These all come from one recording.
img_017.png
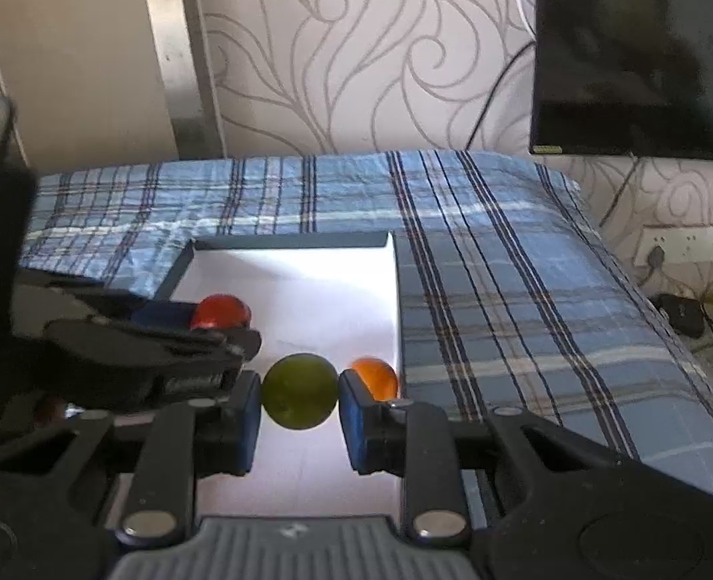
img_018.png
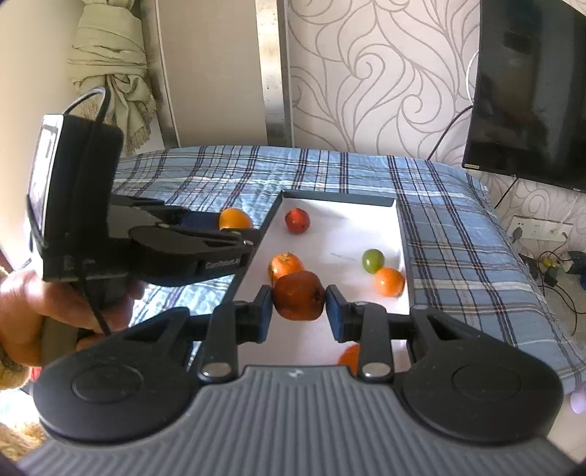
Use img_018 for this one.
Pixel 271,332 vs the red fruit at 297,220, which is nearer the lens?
pixel 271,332
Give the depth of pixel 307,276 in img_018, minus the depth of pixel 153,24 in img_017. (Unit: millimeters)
-408 mm
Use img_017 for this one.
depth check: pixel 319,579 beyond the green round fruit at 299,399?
no
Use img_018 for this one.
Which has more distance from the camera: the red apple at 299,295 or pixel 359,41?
pixel 359,41
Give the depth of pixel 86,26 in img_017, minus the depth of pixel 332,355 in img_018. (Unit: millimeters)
317 mm
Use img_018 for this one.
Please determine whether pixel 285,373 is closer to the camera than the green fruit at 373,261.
yes
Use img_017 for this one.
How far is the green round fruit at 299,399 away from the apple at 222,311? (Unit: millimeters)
147 mm
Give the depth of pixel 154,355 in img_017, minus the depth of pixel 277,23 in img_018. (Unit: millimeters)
-317 mm
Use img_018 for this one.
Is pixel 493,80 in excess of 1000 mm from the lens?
no
